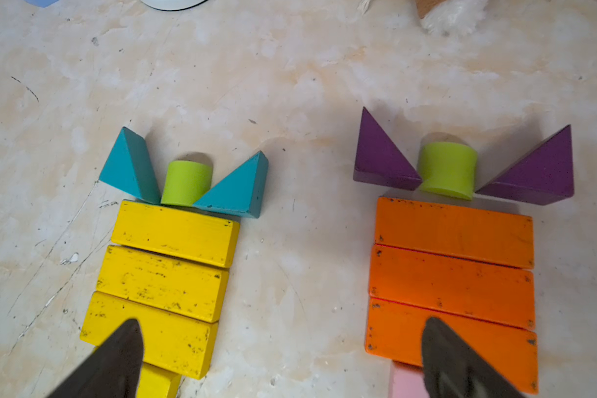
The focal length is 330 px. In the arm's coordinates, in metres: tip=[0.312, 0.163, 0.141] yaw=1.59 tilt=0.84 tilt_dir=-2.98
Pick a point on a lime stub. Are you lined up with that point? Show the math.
Lime stub: at (187, 182)
Spot straight below the gripper: (309, 314)
Error right in the image ≈ -0.086 m
Error up in the image ≈ 0.083 m
Image right, in the arm's axes = (cos(yaw), sin(yaw)) = (cos(1.59), sin(1.59)) = (-0.019, 1.000)
Image up, in the arm's axes = (-sin(yaw), cos(yaw)) = (-1.000, -0.019)
Move = error right × image right + error up × image up = -0.086 × (-0.019, 1.000) + 0.083 × (-1.000, -0.019) = (-0.081, -0.088) m
New position = tip + move = (0.312, 0.163) + (-0.081, -0.088) = (0.231, 0.075) m
Length of the move = √((-0.081)² + (-0.088)²) = 0.120 m
Lined up (within 0.02 m)? 0.120 ≥ 0.02, so no
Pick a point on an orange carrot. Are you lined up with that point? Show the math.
Orange carrot: at (453, 271)
Spot straight below the gripper: (309, 314)
Error right in the image ≈ 0.086 m
Error up in the image ≈ 0.024 m
Image right, in the arm's axes = (cos(yaw), sin(yaw)) = (cos(1.59), sin(1.59)) = (-0.019, 1.000)
Image up, in the arm's axes = (-sin(yaw), cos(yaw)) = (-1.000, -0.019)
Move = error right × image right + error up × image up = 0.086 × (-0.019, 1.000) + 0.024 × (-1.000, -0.019) = (-0.026, 0.086) m
New position = tip + move = (0.312, 0.163) + (-0.026, 0.086) = (0.286, 0.249) m
Length of the move = √((-0.026)² + 0.086²) = 0.090 m
Lined up (within 0.02 m)? 0.090 ≥ 0.02, so no
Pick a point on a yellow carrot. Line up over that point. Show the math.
Yellow carrot: at (168, 271)
Spot straight below the gripper: (309, 314)
Error right in the image ≈ -0.097 m
Error up in the image ≈ 0.025 m
Image right, in the arm's axes = (cos(yaw), sin(yaw)) = (cos(1.59), sin(1.59)) = (-0.019, 1.000)
Image up, in the arm's axes = (-sin(yaw), cos(yaw)) = (-1.000, -0.019)
Move = error right × image right + error up × image up = -0.097 × (-0.019, 1.000) + 0.025 × (-1.000, -0.019) = (-0.023, -0.097) m
New position = tip + move = (0.312, 0.163) + (-0.023, -0.097) = (0.289, 0.066) m
Length of the move = √((-0.023)² + (-0.097)²) = 0.100 m
Lined up to begin with (within 0.02 m)? 0.100 ≥ 0.02, so no
